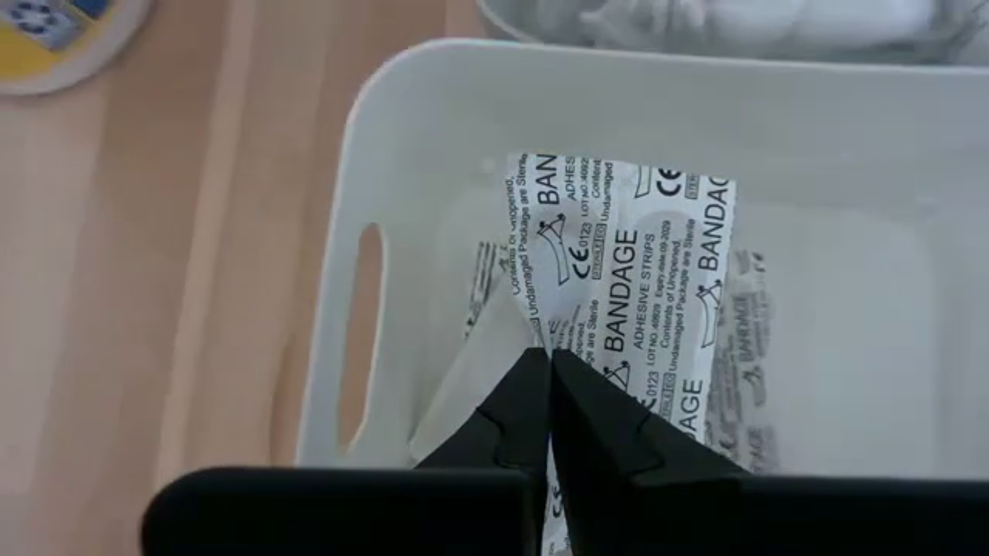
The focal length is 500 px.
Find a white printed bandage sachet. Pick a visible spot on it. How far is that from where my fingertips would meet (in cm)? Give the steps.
Where the fingertips would meet: pixel (545, 370), depth ≈ 11.0 cm
White printed bandage sachet: pixel (620, 232), depth ≈ 11.3 cm
Forward = object depth - fingertip depth = 11.3 - 11.0 = 0.3 cm
Right of the fingertips ≈ 1.7 cm
Down from the fingertips ≈ -3.0 cm
Straight-line distance = √(forward² + right² + down²) = √(0.3² + 1.7² + (-3.0)²) = 3.5 cm
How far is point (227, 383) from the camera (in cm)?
19.0
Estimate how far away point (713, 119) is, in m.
0.132
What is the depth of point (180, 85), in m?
0.209
